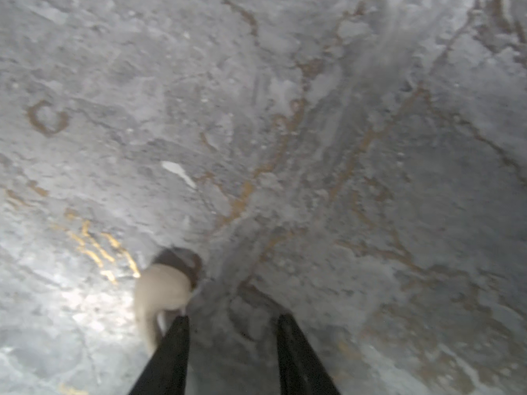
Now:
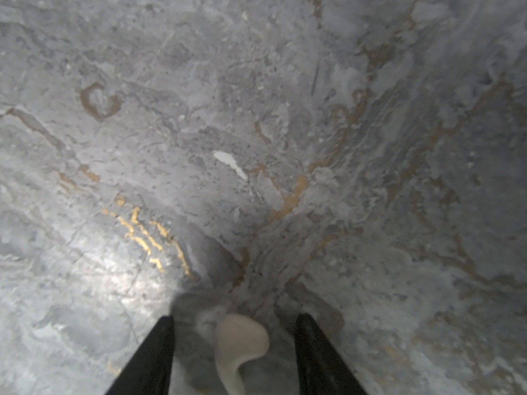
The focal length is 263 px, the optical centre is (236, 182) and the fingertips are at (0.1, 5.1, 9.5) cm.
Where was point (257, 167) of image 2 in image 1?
[205, 175]
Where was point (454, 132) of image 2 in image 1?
[383, 135]
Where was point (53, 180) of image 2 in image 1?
out of view
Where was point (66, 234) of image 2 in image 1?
[14, 251]
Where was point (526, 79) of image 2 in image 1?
[440, 86]
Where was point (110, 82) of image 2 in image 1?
[58, 99]
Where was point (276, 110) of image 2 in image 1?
[220, 120]
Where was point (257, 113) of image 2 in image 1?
[202, 123]
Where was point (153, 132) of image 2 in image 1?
[102, 146]
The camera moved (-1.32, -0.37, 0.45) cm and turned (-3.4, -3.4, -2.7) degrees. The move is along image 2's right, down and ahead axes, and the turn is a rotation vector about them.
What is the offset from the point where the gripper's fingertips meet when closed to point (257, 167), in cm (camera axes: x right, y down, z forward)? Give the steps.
Match in image 1: (205, 175)
Lens distortion: small
With the camera's turn undone = (205, 175) rotated by (3.4, 3.4, 2.7) degrees = (221, 158)
Shift in x = 221 - 257 = -36 px
Pixels from centre = 221 - 236 = -15 px
Depth = (focal length * move right - pixels from centre * move ahead) / shift = (263 * (-1.32) - (-15) * 0.45) / (-36) = (-347.16 - (-6.75)) / (-36) = -340.41 / (-36) = 9.5 cm
Right of the camera = (x - centre x) * depth / focal length = (257 - 236) * 9.5 / 263 = 0.8 cm
Down from the camera = (y - centre y) * depth / focal length = (167 - 182) * 9.5 / 263 = -0.5 cm
From the fingertips = (right, down, depth) - fingertips = (0.8, -0.5, 9.5) - (0.1, 5.1, 9.5) = (0.7, -5.6, 0.0) cm
Between the fingers? no
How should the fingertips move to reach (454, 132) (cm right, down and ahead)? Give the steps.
Match in image 1: (383, 135)
Lens distortion: small
With the camera's turn undone = (383, 135) rotated by (3.4, 3.4, 2.7) degrees = (409, 124)
Shift in x = 409 - 454 = -45 px
Pixels from centre = 409 - 236 = 173 px
Depth = (focal length * move right - pixels from centre * move ahead) / shift = (263 * (-1.32) - 173 * 0.45) / (-45) = (-347.16 - 77.85) / (-45) = -425.01 / (-45) = 9.4 cm
Right of the camera = (x - centre x) * depth / focal length = (454 - 236) * 9.4 / 263 = 7.8 cm
Down from the camera = (y - centre y) * depth / focal length = (132 - 182) * 9.4 / 263 = -1.8 cm
From the fingertips = (right, down, depth) - fingertips = (7.8, -1.8, 9.4) - (0.1, 5.1, 9.5) = (7.7, -6.9, -0.1) cm
Between the fingers? no
